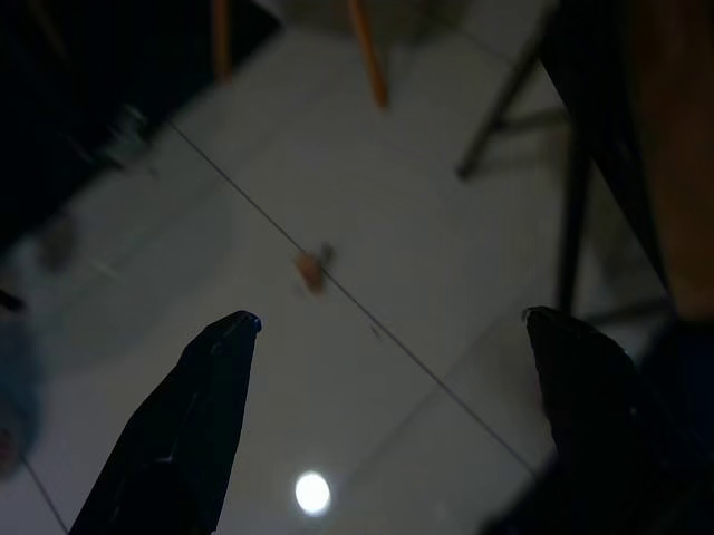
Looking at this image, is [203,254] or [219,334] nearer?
[219,334]

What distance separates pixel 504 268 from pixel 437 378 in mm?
230

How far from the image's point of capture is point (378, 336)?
0.80 m

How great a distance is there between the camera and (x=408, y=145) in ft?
2.92

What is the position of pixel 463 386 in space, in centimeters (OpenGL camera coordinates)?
(17.1, -20.4, -75.3)

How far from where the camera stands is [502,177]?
852 mm

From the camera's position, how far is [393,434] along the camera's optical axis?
2.430 feet

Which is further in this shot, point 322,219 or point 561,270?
point 322,219

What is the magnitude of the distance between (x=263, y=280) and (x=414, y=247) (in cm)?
28.5

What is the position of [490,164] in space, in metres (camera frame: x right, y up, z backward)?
(0.246, 0.190, -0.861)

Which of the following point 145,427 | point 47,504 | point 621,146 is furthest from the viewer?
point 47,504

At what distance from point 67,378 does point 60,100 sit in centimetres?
51.2

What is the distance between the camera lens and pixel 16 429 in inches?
31.82

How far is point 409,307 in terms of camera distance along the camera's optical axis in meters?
0.81

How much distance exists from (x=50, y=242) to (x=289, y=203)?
0.48 metres

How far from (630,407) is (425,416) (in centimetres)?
71.2

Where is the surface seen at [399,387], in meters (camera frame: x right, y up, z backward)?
(0.065, -0.209, -0.765)

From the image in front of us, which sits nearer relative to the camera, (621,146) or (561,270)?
(621,146)

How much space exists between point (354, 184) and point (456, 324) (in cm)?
33.0

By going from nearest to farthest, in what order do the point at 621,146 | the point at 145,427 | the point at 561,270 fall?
the point at 145,427, the point at 621,146, the point at 561,270

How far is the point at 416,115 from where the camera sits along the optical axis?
908 mm

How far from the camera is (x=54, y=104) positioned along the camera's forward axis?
32.83 inches

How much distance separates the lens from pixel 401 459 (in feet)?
2.38
